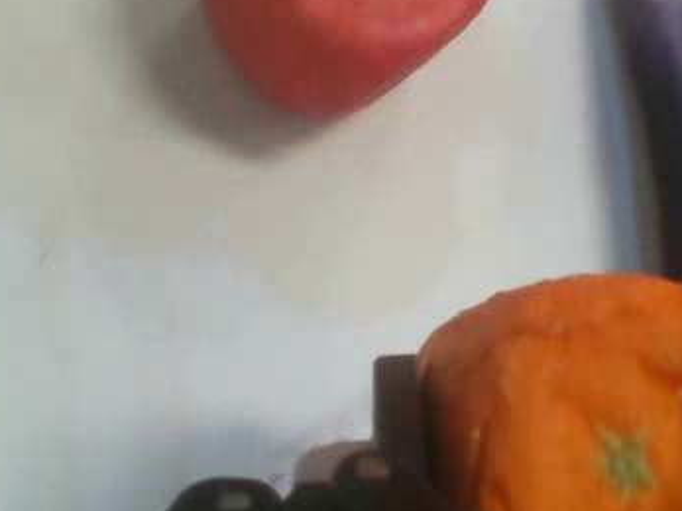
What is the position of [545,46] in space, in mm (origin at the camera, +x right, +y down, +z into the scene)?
(61, -63, 352)

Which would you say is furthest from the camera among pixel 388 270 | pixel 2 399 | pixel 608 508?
pixel 388 270

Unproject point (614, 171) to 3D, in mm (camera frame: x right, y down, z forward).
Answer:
(80, -25, 349)

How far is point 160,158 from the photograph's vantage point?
12.41 inches

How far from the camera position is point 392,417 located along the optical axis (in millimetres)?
161

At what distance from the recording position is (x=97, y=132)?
31.2 cm

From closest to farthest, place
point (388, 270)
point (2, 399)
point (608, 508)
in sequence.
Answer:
point (608, 508) < point (2, 399) < point (388, 270)

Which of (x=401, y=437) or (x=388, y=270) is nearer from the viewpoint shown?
(x=401, y=437)

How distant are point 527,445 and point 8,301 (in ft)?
0.60

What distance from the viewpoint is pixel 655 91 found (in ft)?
1.13

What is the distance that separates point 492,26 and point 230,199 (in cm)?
9.6

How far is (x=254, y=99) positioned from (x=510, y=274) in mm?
87

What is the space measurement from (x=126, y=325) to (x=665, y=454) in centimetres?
18.0

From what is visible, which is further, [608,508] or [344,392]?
[344,392]

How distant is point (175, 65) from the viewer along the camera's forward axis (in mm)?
322

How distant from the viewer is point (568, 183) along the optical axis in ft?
1.13

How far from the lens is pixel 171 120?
31.8 cm

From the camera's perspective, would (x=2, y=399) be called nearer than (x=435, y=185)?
Yes

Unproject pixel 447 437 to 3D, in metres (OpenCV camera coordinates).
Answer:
(0.014, 0.024, 0.160)

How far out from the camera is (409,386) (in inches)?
6.62

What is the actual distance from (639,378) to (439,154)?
185mm

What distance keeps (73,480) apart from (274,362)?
0.06 m

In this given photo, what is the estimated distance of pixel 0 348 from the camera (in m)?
0.30
